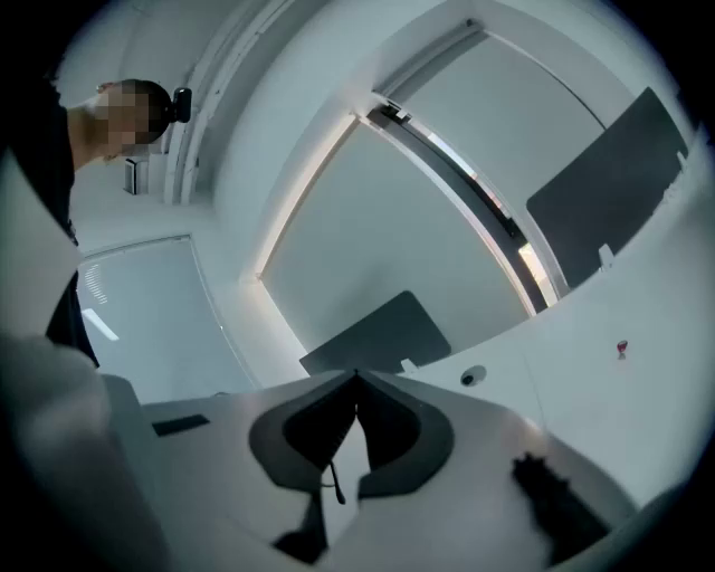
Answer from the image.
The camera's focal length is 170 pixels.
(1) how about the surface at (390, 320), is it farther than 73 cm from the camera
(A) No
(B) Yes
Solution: A
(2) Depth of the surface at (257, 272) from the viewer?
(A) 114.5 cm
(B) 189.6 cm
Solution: A
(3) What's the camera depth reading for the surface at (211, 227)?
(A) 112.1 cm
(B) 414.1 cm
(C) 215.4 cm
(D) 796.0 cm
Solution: A
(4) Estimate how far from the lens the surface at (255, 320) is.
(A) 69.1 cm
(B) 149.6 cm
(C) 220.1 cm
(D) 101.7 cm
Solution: D
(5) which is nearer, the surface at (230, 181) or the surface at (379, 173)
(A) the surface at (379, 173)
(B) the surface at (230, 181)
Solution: A
